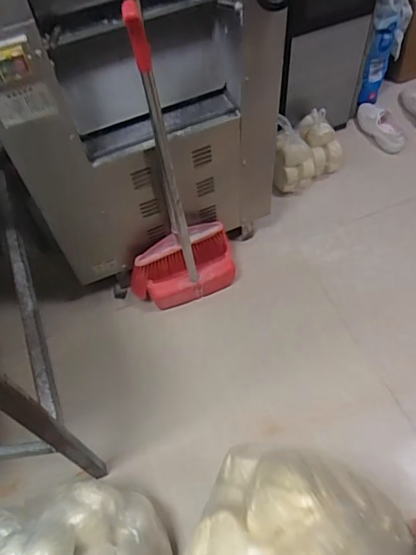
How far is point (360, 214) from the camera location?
4.851ft

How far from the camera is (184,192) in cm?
121.5

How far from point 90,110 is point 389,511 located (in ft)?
3.18

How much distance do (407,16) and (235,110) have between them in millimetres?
841

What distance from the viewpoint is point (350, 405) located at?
1.15 metres

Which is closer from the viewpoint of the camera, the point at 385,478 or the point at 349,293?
the point at 385,478

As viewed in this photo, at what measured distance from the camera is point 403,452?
1.08 meters

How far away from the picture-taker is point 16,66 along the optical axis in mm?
790

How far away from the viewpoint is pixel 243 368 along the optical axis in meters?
1.24

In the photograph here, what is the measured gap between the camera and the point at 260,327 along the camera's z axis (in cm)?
130.8

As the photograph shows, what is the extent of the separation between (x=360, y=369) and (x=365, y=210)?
1.753ft

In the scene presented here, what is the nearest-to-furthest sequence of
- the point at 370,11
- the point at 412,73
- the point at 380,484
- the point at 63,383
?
the point at 380,484, the point at 63,383, the point at 370,11, the point at 412,73

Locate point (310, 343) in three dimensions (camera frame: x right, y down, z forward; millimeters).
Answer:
(282, 186, 1278)

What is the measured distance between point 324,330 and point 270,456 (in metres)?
0.74

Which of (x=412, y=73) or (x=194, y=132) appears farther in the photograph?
(x=412, y=73)

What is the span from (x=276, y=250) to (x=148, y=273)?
0.41m

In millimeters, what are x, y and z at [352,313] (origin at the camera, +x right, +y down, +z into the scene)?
(414, 108, 1325)

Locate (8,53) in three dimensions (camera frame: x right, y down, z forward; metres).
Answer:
(-0.311, -0.347, 0.773)

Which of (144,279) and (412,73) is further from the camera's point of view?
(412,73)

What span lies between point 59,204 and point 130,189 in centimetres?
16.4

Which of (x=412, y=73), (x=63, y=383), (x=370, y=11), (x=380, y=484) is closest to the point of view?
(x=380, y=484)

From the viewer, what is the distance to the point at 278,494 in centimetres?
50.7

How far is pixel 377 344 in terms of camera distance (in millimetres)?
1254
